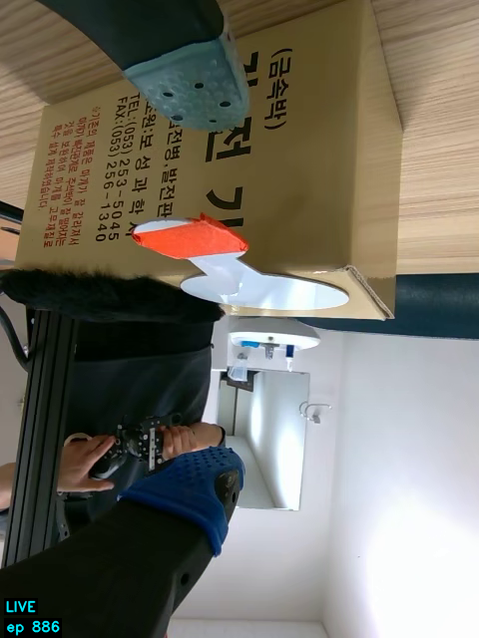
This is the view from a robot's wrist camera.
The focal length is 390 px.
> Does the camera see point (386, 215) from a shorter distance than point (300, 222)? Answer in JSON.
{"result": false}
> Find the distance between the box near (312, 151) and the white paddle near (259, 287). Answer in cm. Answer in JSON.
{"result_cm": 5.1}
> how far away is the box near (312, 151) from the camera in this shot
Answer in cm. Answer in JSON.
{"result_cm": 13.3}
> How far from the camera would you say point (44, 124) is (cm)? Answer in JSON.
{"result_cm": 21.2}
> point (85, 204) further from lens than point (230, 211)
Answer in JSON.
{"result": true}
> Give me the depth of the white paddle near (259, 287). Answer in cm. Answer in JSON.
{"result_cm": 14.9}
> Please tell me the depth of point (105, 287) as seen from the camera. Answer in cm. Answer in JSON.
{"result_cm": 16.5}
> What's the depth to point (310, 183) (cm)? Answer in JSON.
{"result_cm": 13.1}
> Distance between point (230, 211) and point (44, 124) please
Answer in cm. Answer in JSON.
{"result_cm": 14.2}
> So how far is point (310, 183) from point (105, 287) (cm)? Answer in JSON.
{"result_cm": 9.3}
